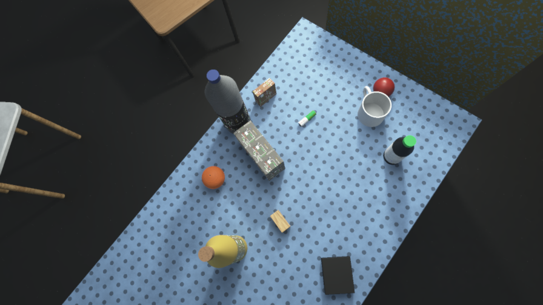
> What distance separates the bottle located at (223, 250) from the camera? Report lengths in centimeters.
Around 69.6cm.
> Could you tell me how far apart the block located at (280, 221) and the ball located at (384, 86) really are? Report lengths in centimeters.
Around 52.5cm.
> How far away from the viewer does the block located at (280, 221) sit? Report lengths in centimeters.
Around 89.0cm.
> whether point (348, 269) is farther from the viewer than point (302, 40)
No.
